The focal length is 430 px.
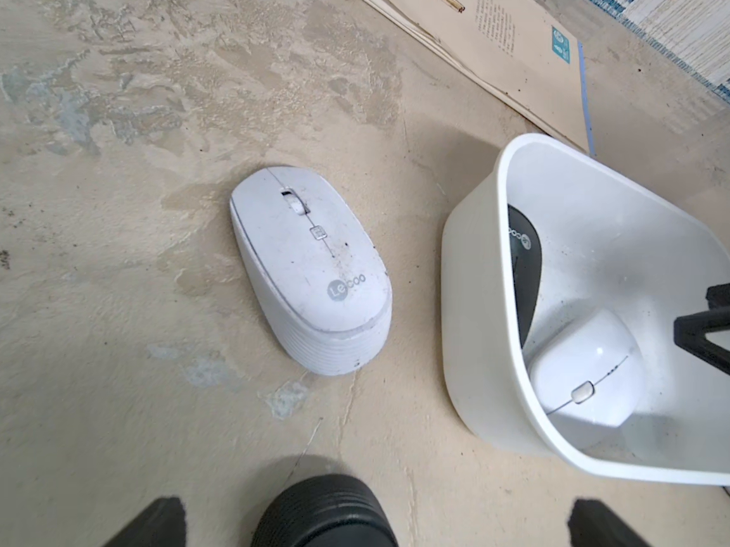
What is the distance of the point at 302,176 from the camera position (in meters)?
0.210

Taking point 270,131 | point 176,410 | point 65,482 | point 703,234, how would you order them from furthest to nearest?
point 703,234 > point 270,131 > point 176,410 > point 65,482

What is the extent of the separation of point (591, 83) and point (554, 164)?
0.266 meters

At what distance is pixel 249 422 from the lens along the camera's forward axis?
178mm

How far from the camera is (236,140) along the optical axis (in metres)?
0.219

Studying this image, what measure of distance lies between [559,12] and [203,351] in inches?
19.28

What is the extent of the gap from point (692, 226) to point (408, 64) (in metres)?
0.226

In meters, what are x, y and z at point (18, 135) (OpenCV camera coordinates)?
(-0.136, -0.051, 0.175)

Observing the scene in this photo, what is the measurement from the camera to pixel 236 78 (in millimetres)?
232

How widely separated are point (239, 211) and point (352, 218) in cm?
5.1

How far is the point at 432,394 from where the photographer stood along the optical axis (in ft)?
0.731

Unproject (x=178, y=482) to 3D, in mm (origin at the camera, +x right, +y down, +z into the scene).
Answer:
(-69, 73, 160)

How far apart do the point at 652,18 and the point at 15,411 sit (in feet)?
2.495

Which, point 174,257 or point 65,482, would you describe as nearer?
point 65,482

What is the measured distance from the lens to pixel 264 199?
195mm

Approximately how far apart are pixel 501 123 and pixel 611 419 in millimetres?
215

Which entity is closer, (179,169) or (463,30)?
(179,169)

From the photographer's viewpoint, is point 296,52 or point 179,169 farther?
point 296,52

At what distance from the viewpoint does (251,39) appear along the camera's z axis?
0.805 feet

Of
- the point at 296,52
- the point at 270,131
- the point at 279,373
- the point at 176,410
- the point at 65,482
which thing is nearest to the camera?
the point at 65,482

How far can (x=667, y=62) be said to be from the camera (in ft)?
1.902

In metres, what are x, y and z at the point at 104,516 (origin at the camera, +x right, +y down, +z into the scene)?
(-0.088, 0.077, 0.147)

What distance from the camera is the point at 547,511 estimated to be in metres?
0.232
